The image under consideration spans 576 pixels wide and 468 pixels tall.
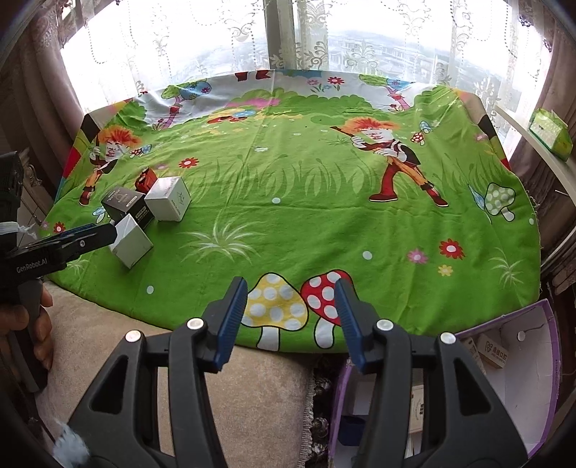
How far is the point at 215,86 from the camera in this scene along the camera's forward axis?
0.53m

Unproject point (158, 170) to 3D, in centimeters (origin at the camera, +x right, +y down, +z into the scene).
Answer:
(-23.8, -9.5, 33.6)

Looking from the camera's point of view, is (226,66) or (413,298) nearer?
(413,298)

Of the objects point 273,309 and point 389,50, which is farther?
point 389,50

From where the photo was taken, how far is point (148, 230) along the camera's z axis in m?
0.25

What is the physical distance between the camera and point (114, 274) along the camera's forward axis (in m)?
0.20

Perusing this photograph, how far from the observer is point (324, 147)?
1.110 feet

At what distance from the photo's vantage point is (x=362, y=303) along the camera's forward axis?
0.297 feet

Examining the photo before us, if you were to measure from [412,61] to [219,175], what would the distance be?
0.62 m

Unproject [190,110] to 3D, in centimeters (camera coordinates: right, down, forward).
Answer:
(-27.9, -31.0, 50.7)

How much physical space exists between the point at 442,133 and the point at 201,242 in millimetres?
435

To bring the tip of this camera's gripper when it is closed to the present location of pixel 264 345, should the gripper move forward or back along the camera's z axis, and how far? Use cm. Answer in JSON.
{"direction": "forward", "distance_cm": 3.3}

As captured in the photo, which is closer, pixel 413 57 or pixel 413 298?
pixel 413 298

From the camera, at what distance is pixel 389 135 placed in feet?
1.18

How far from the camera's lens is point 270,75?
0.52m

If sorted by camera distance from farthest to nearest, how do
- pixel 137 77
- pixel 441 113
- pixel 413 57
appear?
pixel 137 77 > pixel 413 57 > pixel 441 113

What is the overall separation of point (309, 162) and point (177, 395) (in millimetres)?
309

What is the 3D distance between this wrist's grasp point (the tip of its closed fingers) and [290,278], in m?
0.07

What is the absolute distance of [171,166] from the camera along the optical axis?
339 millimetres

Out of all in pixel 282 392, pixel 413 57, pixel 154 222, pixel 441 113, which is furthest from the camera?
pixel 413 57

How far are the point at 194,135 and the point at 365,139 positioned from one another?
0.34 metres

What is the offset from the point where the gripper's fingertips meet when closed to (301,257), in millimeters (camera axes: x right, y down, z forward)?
(8, -4, 84)

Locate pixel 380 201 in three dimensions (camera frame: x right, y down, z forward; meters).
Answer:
(0.109, -0.027, 0.255)

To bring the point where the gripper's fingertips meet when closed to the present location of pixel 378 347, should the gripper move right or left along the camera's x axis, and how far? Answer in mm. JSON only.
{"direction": "right", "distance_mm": 30}

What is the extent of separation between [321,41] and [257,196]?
0.51 metres

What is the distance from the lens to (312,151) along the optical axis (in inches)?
13.07

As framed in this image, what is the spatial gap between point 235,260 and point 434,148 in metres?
0.35
